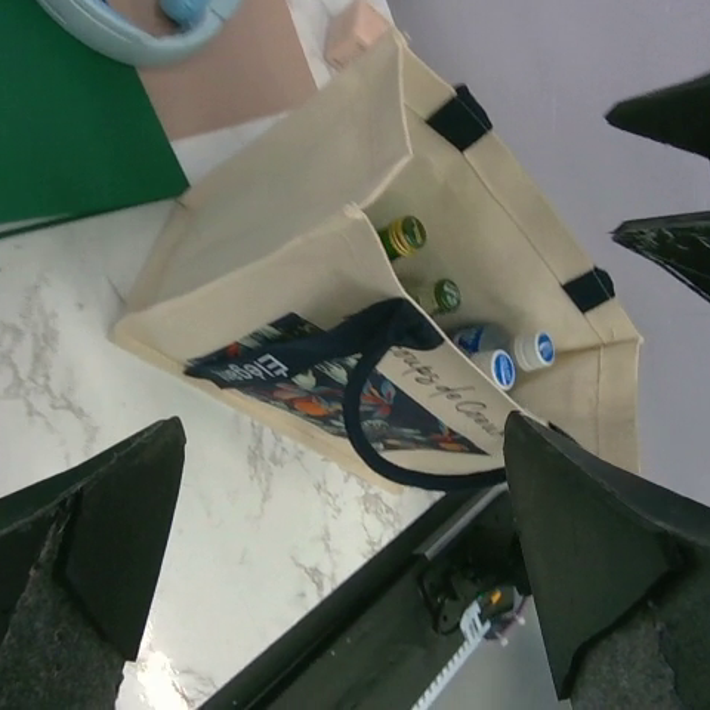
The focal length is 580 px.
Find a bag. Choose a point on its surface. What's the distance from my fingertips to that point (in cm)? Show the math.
Where the fingertips would meet: at (340, 429), depth ≈ 14.9 cm
Bag: at (268, 287), depth ≈ 34.3 cm
Ahead = object depth − fingertip depth = 34.3 − 14.9 = 19.4 cm
Right of the fingertips ≈ -4.5 cm
Down from the fingertips ≈ -6.0 cm
Distance = √(ahead² + right² + down²) = √(19.4² + (-4.5)² + (-6.0)²) = 20.8 cm
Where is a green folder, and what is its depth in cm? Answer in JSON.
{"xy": [5, 129], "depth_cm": 37.9}
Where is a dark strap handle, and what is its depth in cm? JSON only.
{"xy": [389, 324], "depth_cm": 30.4}
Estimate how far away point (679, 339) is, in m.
0.75
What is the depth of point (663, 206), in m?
0.71
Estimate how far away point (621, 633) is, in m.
0.09
